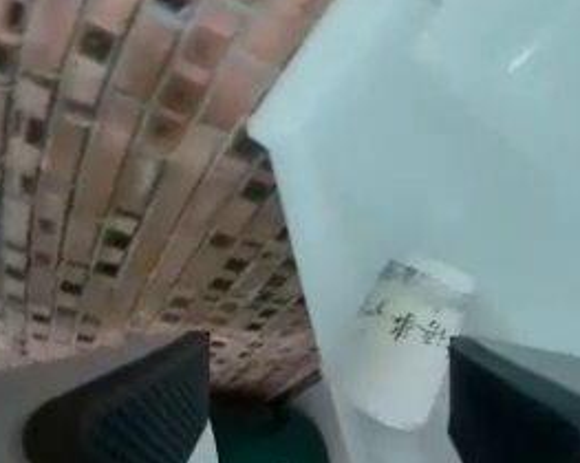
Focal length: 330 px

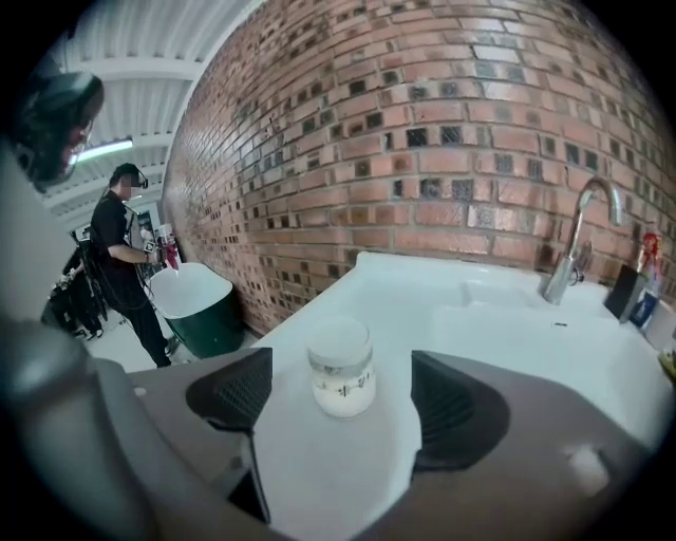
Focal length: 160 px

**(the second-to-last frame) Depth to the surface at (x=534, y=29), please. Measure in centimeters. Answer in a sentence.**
I'd estimate 24.0 cm.

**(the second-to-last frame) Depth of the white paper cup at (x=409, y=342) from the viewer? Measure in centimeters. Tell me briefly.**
About 16.8 cm.

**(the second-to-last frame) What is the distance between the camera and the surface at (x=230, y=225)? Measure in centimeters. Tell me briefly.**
62.8 cm or so.

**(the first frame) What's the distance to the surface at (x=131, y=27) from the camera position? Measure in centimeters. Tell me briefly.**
Around 33.7 cm.

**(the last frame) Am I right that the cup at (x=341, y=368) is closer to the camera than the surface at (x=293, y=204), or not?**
Yep.

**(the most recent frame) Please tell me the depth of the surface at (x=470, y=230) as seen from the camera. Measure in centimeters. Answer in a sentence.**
I'd say 30.3 cm.

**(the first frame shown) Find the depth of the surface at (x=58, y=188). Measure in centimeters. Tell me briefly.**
Around 48.9 cm.

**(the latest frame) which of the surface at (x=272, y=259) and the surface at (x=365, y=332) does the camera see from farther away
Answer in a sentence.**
The surface at (x=272, y=259) lies farther out.

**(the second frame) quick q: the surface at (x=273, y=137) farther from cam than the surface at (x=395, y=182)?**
Yep.

